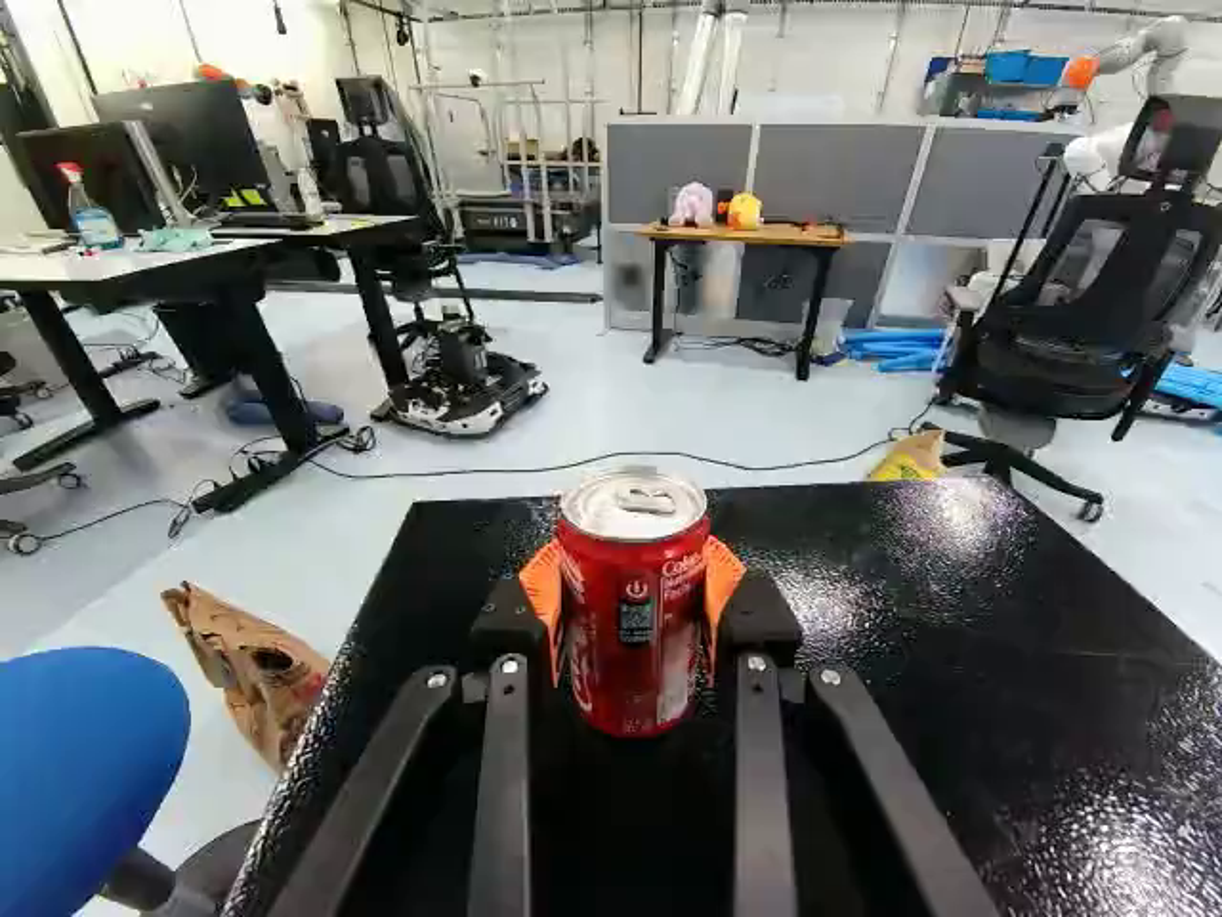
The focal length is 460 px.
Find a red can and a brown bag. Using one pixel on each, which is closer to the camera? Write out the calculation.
Red can: at (634, 524), depth: about 15.6 cm
Brown bag: at (270, 673), depth: about 74.5 cm
Compare the depths: 15.6 < 74.5
Closer to the camera: red can
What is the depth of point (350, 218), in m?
1.77
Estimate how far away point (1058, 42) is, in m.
5.13
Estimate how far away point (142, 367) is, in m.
2.60
